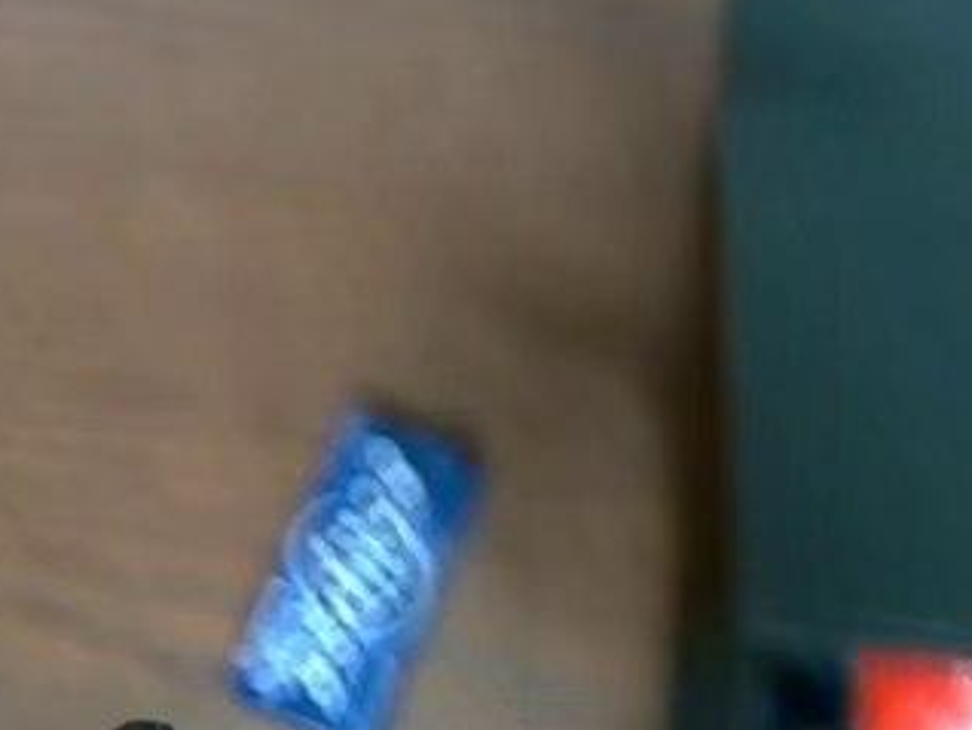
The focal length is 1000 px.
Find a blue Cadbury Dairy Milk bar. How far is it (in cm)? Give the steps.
Location: (340, 615)
Endpoints: (297, 727), (421, 428)
Apparent span = sqrt((421 - 297)^2 + (727 - 428)^2) = 324 px
Real span: about 7.9 cm
Depth = focal length * real span / apparent span = 1000 * 7.9 / 324 = 24.4 cm
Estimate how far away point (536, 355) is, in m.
0.281
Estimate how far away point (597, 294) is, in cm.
28.5
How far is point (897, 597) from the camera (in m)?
0.186
